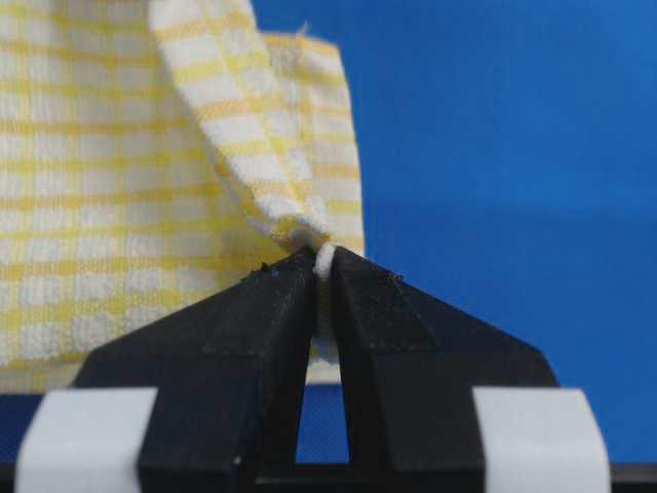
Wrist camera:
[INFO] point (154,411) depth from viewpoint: 3 in
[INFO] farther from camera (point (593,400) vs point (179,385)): Point (593,400)
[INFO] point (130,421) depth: 3 in
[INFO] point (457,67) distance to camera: 11 in
